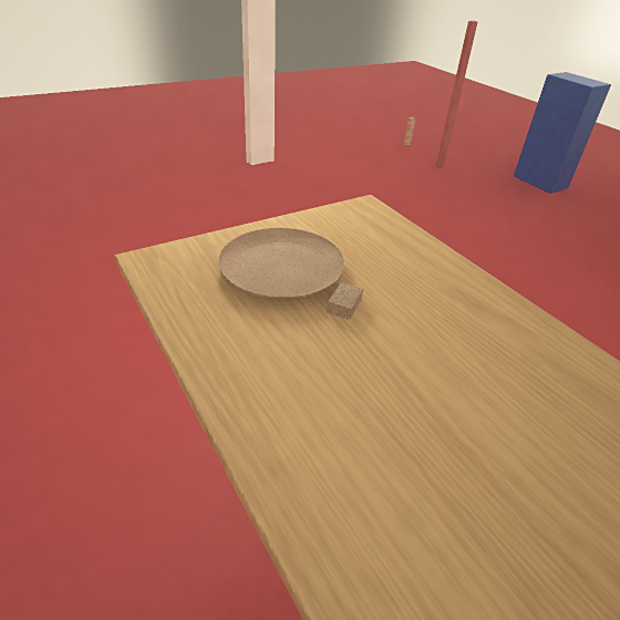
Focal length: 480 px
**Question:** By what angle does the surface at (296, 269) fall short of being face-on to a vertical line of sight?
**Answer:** 0°

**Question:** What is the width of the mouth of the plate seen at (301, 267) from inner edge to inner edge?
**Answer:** 26.9 cm

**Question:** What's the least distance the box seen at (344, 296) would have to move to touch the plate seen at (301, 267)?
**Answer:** 1.1 cm

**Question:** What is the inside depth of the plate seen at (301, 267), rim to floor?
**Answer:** 2.3 cm

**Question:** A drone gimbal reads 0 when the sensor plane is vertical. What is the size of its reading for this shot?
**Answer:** 39°

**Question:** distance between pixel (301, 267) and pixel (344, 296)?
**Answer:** 15.5 cm

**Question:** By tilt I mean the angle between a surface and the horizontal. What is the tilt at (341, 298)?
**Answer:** 1°

